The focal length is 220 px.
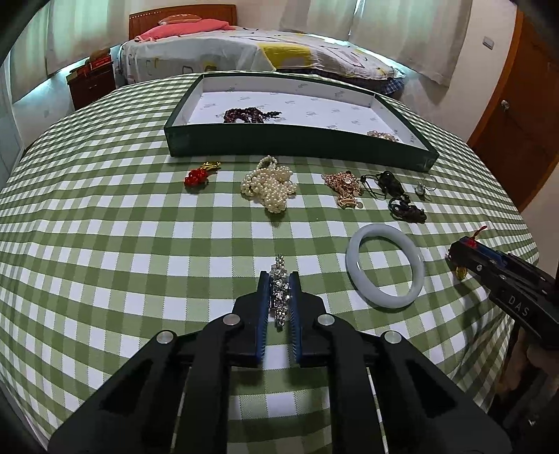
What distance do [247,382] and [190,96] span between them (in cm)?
30.9

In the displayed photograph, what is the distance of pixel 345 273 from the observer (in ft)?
0.461

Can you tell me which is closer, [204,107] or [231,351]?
[231,351]

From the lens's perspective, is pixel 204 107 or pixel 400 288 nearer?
pixel 400 288

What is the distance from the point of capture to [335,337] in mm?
68

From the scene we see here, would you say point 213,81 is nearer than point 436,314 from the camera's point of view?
No

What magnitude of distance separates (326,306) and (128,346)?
0.125 metres

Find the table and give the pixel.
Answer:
(87, 244)

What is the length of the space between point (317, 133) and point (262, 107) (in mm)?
135

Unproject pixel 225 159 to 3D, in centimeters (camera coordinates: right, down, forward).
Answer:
(-5.3, -6.4, 19.6)

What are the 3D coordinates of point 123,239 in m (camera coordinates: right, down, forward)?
(-0.117, 0.011, 0.130)

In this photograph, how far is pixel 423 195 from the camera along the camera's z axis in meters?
0.213

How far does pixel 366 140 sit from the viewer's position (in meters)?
0.202

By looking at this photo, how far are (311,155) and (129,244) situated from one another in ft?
0.616

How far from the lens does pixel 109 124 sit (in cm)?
22.8

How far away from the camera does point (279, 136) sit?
191mm

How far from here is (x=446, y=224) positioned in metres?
0.191

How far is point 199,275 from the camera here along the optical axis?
12.6cm
